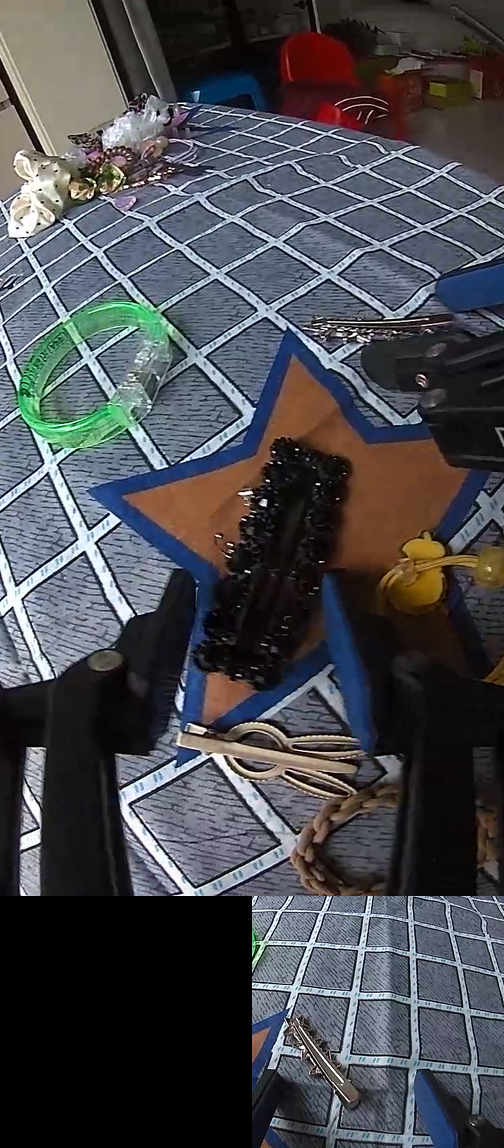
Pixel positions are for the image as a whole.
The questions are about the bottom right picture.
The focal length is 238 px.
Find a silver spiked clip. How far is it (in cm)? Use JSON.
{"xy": [320, 1058], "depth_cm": 12.5}
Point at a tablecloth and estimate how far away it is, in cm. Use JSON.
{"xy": [430, 981], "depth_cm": 15.8}
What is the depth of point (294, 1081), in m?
0.12
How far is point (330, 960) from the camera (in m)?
0.17
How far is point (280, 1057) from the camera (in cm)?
12.8
